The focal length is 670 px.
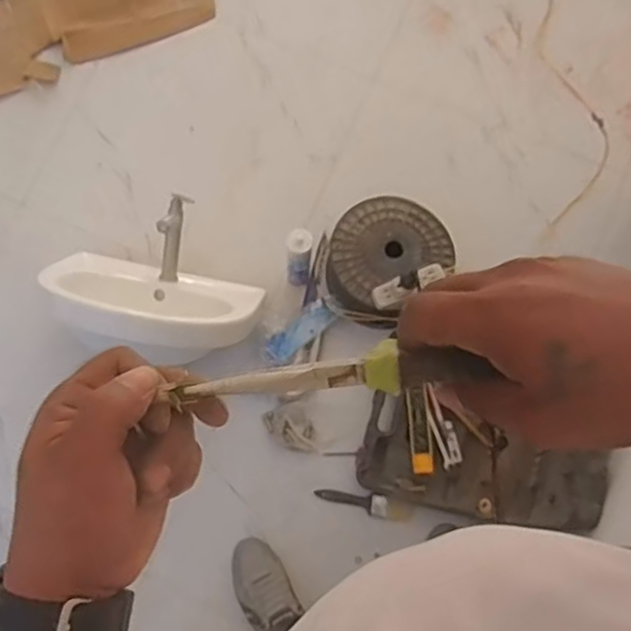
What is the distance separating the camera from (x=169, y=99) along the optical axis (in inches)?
66.73

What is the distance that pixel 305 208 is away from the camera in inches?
63.03

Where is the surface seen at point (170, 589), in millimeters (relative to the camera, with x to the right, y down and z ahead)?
(-303, 570, 1335)

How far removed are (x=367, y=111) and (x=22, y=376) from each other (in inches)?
40.95

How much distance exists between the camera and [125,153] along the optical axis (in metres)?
1.620

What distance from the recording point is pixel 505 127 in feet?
5.536

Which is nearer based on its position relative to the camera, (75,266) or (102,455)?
(102,455)

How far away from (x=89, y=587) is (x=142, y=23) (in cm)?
173.5

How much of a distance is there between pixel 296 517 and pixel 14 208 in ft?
3.110

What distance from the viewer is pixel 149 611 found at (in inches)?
51.69

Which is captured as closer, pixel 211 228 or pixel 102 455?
pixel 102 455

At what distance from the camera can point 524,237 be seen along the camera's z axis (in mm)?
1593

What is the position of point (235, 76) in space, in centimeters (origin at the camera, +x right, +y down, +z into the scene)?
(-20.8, -59.3, 174.1)

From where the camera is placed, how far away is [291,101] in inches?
68.08

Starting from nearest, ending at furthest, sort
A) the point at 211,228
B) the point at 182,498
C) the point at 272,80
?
the point at 182,498 < the point at 211,228 < the point at 272,80

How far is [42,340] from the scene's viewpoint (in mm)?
1448

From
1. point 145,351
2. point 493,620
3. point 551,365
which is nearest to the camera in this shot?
point 551,365

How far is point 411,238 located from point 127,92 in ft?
2.661

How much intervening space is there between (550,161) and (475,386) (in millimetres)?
1446

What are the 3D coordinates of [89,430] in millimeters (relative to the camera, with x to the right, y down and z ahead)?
(-97, 50, 278)

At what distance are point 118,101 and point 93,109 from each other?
66mm

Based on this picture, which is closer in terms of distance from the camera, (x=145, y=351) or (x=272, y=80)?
(x=145, y=351)

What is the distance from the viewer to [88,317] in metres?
1.121
